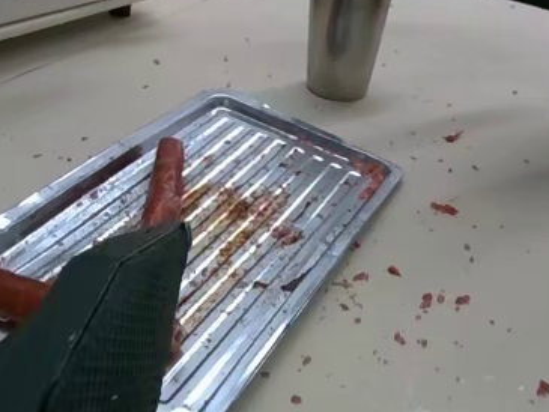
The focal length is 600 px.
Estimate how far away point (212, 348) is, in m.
0.23
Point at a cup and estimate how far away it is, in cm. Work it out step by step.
Pixel: (346, 5)
Edges: (308, 31), (380, 33)
Size in pixels = sqrt((380 - 308)^2 + (33 - 31)^2) = 72 px
Real size: about 5.2 cm
Depth = focal length * real size / size in pixels = 600 * 5.2 / 72 = 43.3 cm
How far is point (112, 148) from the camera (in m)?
0.32
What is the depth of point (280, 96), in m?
0.43
